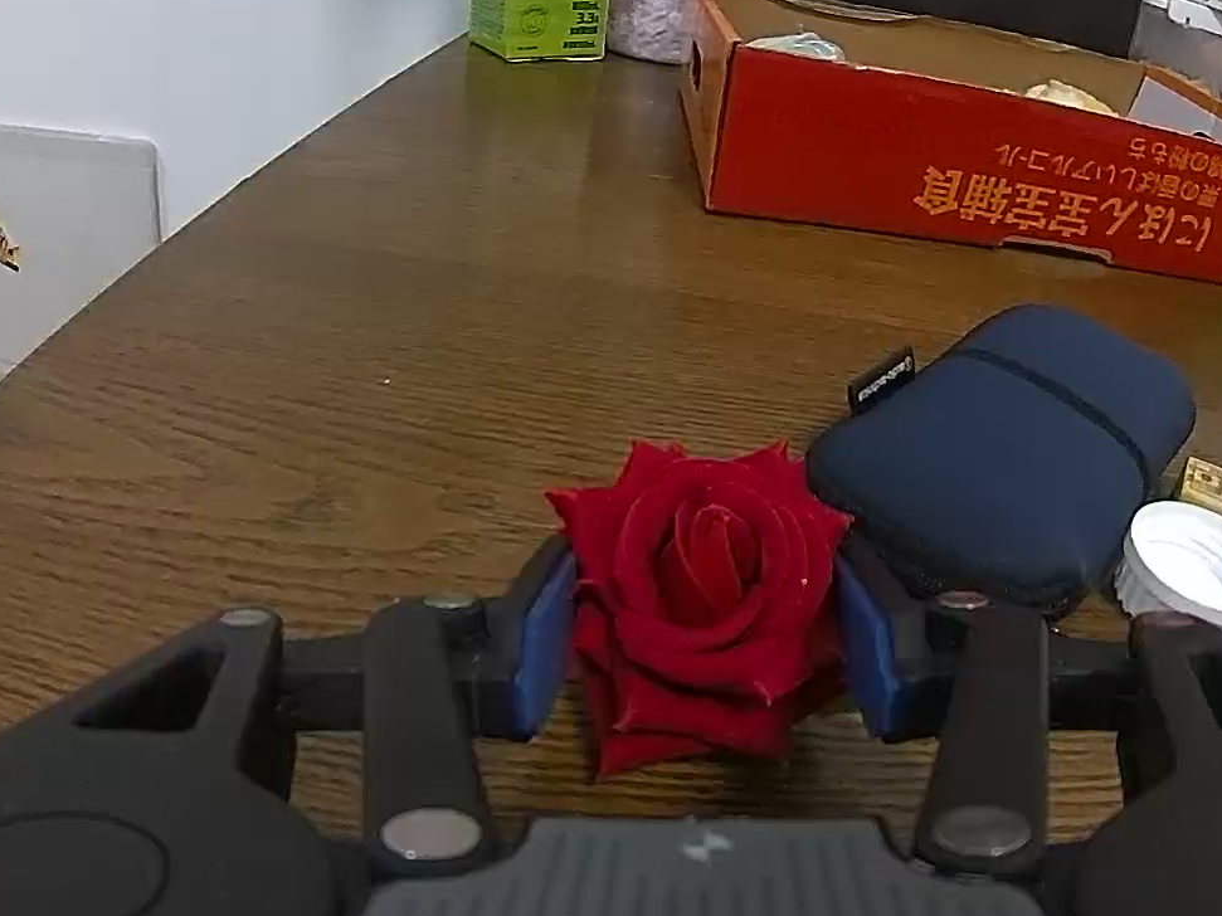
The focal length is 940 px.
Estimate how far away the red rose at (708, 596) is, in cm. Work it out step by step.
Actual span ~ 4.5 cm
Edge pixels: (694, 458), (725, 749)
Span in pixels = sqrt((725 - 694)**2 + (749 - 458)**2) = 293 px
Depth = focal length * actual span / span in pixels = 940 * 4.5 / 293 = 14.4 cm
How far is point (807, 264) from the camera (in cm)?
35.2
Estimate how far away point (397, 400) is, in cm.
23.6
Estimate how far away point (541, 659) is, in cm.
11.2
